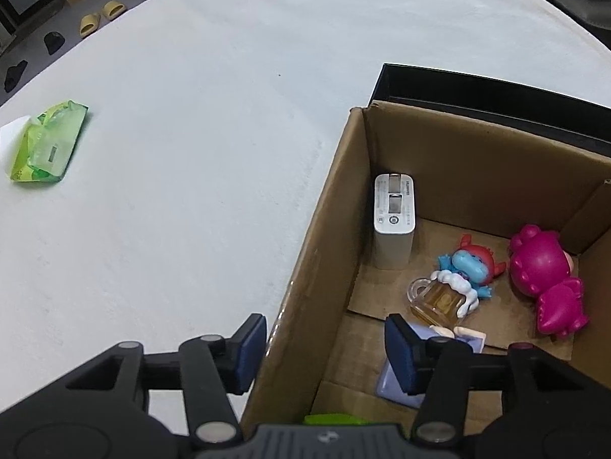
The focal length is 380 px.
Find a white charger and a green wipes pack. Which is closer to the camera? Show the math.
White charger: pixel (394, 202), depth ≈ 18.9 cm
Green wipes pack: pixel (34, 145), depth ≈ 30.2 cm
Comparison: 18.9 < 30.2
Answer: white charger
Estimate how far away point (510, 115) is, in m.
0.26
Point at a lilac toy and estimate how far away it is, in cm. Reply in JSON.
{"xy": [539, 263], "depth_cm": 17.3}
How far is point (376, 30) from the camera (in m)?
0.33
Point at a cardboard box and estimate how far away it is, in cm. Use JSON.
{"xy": [486, 179], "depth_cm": 17.6}
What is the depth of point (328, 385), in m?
0.20
